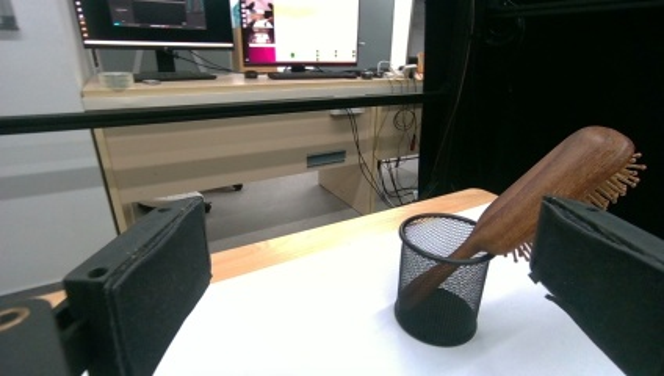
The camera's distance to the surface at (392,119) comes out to one hundred seventy-four centimetres.
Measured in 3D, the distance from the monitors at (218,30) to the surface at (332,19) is fifty-six centimetres.
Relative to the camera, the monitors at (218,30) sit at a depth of one hundred fifty-six centimetres.
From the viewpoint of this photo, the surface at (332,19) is one hundred seventy centimetres away.
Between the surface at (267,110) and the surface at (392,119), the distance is eighty-three centimetres.
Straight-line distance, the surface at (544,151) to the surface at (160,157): one hundred fifty-one centimetres.
